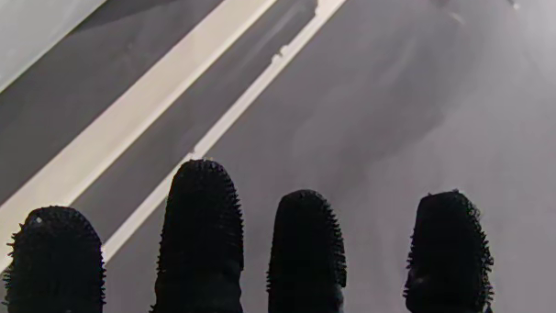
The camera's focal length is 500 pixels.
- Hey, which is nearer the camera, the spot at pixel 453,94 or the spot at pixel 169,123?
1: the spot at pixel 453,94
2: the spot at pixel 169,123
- 2
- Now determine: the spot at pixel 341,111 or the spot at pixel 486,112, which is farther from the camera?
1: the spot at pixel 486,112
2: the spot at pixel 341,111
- 1
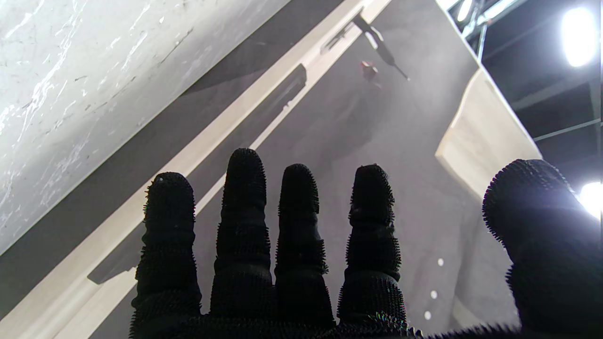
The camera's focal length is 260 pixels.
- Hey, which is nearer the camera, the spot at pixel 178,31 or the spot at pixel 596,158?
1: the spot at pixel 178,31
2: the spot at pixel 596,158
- 1
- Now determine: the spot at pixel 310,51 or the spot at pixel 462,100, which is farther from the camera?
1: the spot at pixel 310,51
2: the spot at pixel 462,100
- 2
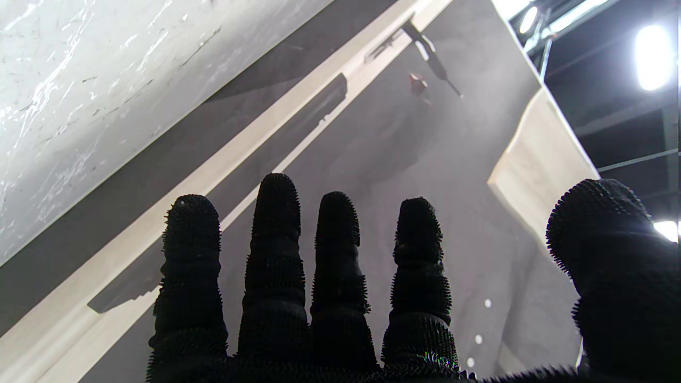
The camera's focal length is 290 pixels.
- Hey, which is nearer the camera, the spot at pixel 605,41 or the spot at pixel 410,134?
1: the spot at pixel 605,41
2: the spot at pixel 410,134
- 2
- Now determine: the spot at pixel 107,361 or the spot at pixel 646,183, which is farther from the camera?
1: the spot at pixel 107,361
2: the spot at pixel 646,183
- 2
